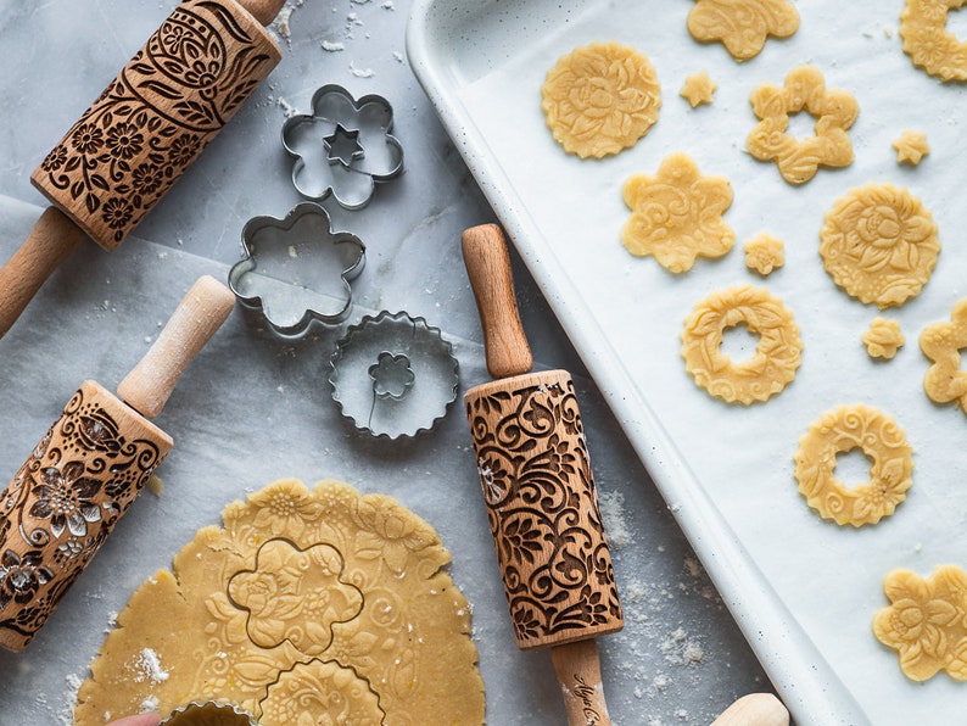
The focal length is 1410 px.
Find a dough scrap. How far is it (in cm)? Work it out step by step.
Position in the image: (297, 618)
Endpoints: (107, 636), (465, 607)
Size in the image = √((465 − 107)² + (636 − 607)²) = 359 px
Physical size ≈ 14.6 cm
Depth = focal length × physical size ÷ size in the image = 1410 × 14.6 ÷ 359 = 57.3 cm
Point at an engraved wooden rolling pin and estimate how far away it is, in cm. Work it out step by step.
Position in the image: (540, 491)
Endpoints: (481, 228), (594, 725)
Size in the image = √((594 − 481)² + (725 − 228)²) = 510 px
Physical size ≈ 19.7 cm
Depth = focal length × physical size ÷ size in the image = 1410 × 19.7 ÷ 510 = 54.5 cm
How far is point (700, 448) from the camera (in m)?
0.569
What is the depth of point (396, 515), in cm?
58.0
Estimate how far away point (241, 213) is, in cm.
59.5
